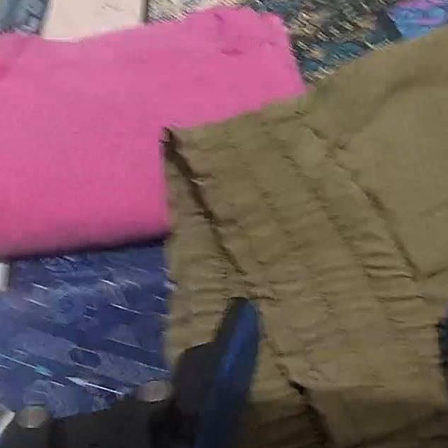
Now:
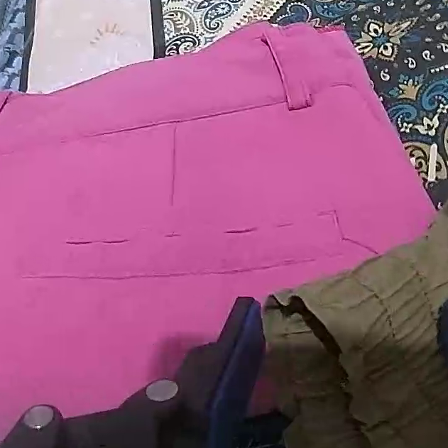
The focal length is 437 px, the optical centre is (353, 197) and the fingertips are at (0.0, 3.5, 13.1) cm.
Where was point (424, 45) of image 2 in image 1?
[334, 25]
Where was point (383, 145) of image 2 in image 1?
[288, 82]
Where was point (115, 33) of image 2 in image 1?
[114, 8]
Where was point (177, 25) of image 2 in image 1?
[161, 7]
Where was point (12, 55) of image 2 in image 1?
[30, 16]
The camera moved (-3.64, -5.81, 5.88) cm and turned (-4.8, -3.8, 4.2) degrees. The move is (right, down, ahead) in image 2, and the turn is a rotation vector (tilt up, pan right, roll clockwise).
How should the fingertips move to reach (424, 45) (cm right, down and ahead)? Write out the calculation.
In image 1: (334, 25)
Lens distortion: too large to triangulate
Depth ≈ 19.3 cm
Right of the camera ≈ 3.3 cm
Down from the camera ≈ -7.1 cm
Offset = (right, down, depth) - fingertips = (3.3, -7.1, 19.3) - (0.0, 3.5, 13.1) = (3.3, -10.6, 6.2) cm
Is that point where the fingertips would close? no
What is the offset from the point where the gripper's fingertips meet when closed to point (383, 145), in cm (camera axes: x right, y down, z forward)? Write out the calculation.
In image 1: (288, 82)
Lens distortion: small
Corrected for the turn = (288, 82) rotated by (4.8, 3.8, -4.2) degrees = (306, 47)
Parallax in y = 47 - 145 = -98 px
Pixels from centre = 47 - 197 = -150 px
Depth = (focal length · move down - pixels from centre · move ahead) / parallax = (437 · (-5.81) - (-150) · 5.88) / (-98) = (-2538.97 - (-882)) / (-98) = -1656.97 / (-98) = 16.9 cm
Right of the camera = (x - centre x) · depth / focal length = (383 - 353) · 16.9 / 437 = 1.2 cm
Down from the camera = (y - centre y) · depth / focal length = (145 - 197) · 16.9 / 437 = -2.0 cm
Offset = (right, down, depth) - fingertips = (1.2, -2.0, 16.9) - (0.0, 3.5, 13.1) = (1.2, -5.5, 3.8) cm
Is that point where the fingertips would close? no
